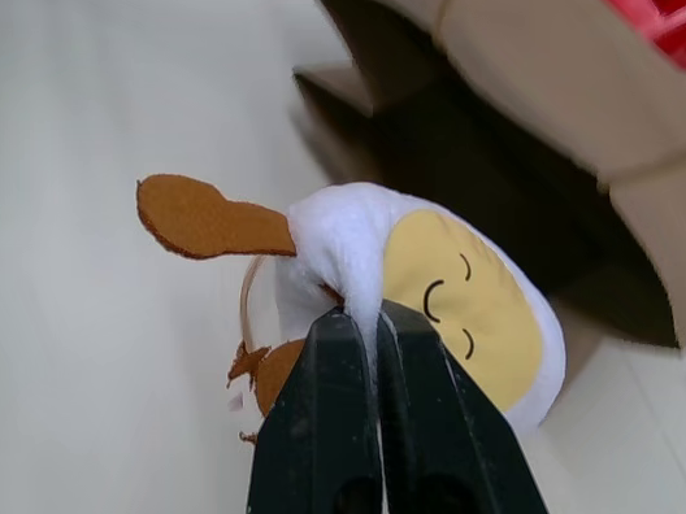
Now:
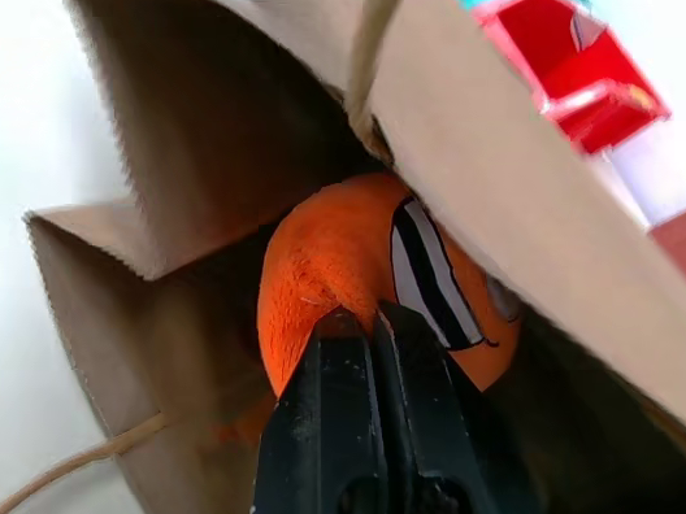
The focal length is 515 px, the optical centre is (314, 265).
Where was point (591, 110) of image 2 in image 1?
out of view
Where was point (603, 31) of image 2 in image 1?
out of view
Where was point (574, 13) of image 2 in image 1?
out of view
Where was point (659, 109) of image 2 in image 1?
out of view
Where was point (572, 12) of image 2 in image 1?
out of view
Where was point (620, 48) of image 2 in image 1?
out of view
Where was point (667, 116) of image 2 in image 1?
out of view
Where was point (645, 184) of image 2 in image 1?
out of view
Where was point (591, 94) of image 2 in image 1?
out of view
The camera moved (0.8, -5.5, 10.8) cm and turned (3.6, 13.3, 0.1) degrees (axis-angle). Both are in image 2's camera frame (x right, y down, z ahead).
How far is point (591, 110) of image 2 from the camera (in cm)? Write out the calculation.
In image 1: out of view, so can't triangulate
Depth by eye ≈ 37.5 cm
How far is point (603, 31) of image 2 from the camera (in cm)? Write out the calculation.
In image 1: out of view, so can't triangulate
Depth by eye ≈ 44.0 cm
